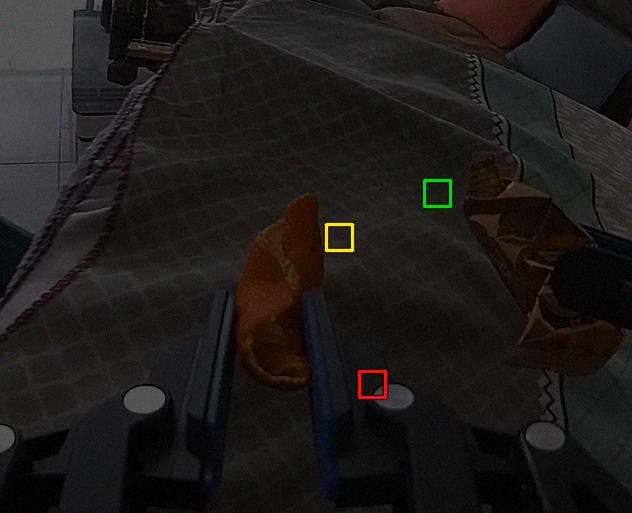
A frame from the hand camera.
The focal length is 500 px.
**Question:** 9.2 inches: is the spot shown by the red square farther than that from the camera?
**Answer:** no

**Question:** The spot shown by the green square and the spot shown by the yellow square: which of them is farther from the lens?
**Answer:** spot shown by the green square

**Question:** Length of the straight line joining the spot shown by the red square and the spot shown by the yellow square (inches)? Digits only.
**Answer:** 5

